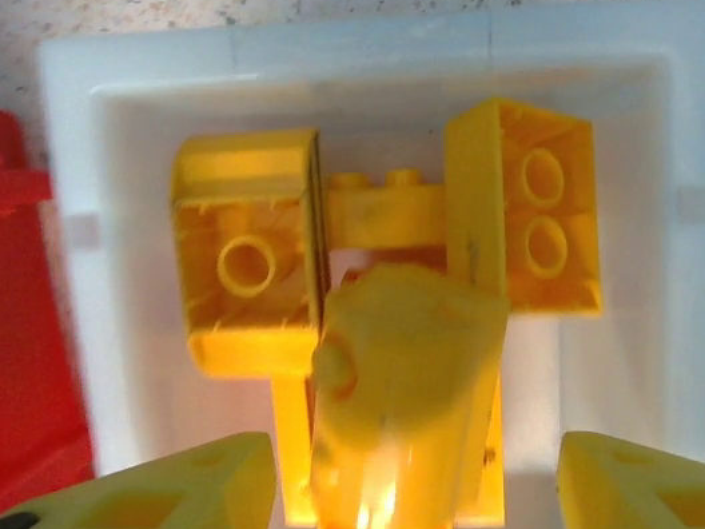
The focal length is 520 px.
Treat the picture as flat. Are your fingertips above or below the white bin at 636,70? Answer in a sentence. In the picture, the fingertips are below the white bin at 636,70.
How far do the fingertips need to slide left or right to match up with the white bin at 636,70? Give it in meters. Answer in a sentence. Measured sideways from the fingers, the position of the white bin at 636,70 is 0.039 m to the right.
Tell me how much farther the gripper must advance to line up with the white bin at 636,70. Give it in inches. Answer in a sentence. The gripper's remaining advance to be level with the white bin at 636,70 is 1.1 in.
